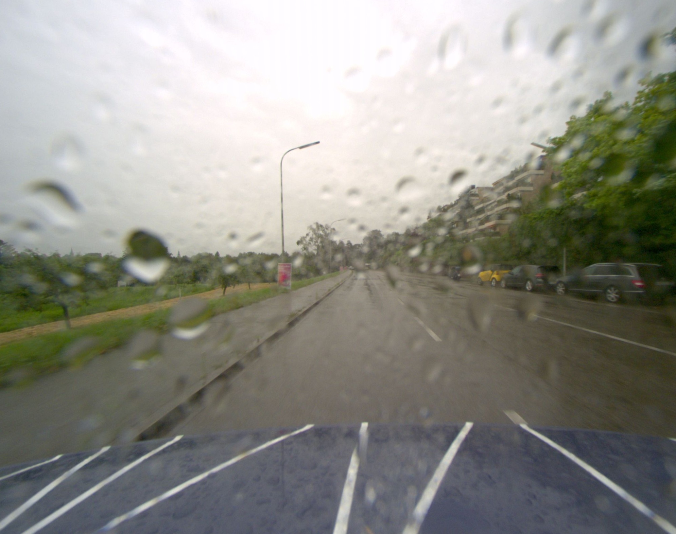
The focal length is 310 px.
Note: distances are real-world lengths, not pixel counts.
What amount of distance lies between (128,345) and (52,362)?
1.19 meters

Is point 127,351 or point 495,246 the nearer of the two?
point 127,351

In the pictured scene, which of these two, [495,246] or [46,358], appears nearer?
[46,358]

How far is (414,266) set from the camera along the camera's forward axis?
5891 centimetres

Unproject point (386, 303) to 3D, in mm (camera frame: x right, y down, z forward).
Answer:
(2131, 1559, 12907)

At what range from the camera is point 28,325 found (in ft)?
93.4

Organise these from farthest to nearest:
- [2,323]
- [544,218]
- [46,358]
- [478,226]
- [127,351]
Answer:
[478,226] → [2,323] → [544,218] → [127,351] → [46,358]

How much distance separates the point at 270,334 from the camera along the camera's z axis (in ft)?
24.5

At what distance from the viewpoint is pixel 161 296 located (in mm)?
48767

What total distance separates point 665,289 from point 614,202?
4.13 m

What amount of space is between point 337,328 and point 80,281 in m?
18.4

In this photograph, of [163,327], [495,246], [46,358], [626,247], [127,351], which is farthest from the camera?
[495,246]

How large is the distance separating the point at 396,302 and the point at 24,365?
425 inches

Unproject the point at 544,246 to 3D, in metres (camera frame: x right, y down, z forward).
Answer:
(13.94, -1.38, 19.51)

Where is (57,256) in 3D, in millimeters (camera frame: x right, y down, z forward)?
(-15922, -594, 19393)

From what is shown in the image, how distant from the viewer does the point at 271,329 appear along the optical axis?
27.1 feet

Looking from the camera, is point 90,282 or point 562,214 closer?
point 562,214

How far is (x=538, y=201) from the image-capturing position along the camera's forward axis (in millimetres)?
23968

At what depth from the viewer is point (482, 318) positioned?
8.74 metres

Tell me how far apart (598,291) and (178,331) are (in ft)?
46.7

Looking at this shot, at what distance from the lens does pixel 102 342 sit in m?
6.03

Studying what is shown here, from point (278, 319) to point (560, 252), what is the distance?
1845cm

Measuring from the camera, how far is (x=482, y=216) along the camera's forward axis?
5792 cm
